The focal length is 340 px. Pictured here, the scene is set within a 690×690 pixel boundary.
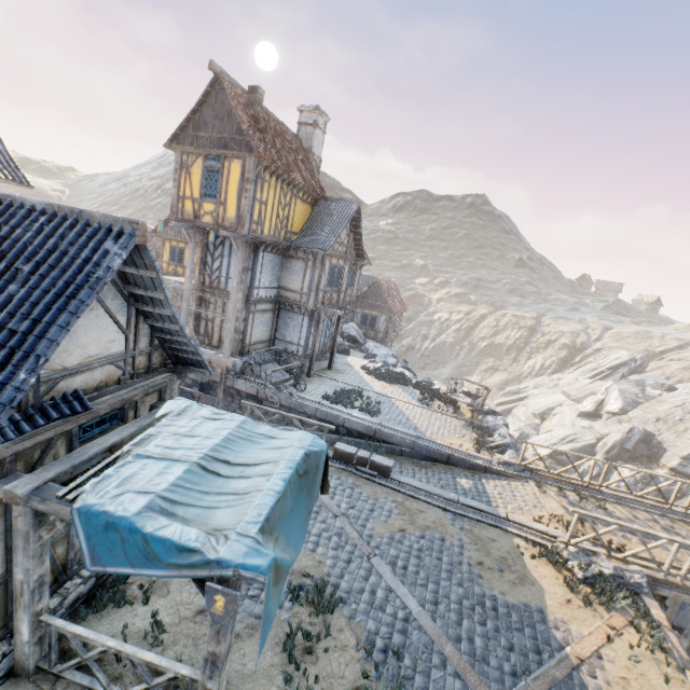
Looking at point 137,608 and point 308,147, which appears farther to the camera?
point 308,147

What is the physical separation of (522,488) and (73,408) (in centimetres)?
1359

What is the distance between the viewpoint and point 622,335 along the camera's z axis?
60000mm

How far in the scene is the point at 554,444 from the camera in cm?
3281

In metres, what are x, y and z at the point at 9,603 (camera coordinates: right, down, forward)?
(-4.74, 3.65, 4.87)

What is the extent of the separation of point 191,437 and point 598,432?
38.1m

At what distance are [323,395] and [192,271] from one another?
350 inches

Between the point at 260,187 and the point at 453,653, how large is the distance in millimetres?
15856

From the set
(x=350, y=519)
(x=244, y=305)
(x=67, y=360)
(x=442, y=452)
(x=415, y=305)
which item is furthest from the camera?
(x=415, y=305)

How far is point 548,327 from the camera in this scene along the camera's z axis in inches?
2494

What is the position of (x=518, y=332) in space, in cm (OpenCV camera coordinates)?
(3096, -222, 6172)

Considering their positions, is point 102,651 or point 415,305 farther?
point 415,305

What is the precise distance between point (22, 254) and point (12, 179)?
11.8 metres

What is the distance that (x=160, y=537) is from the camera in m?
3.93

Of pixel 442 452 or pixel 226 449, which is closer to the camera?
pixel 226 449

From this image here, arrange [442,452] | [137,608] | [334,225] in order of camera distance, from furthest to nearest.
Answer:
[334,225] → [442,452] → [137,608]

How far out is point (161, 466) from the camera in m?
5.00

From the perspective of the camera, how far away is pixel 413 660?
20.1ft

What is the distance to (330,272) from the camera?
19.2 metres

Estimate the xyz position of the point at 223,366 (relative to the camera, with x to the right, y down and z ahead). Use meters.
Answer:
(-5.93, 1.03, 16.88)

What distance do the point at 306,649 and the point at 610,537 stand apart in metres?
9.97

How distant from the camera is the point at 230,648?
4.36m

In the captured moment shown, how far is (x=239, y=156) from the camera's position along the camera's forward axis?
13961 mm
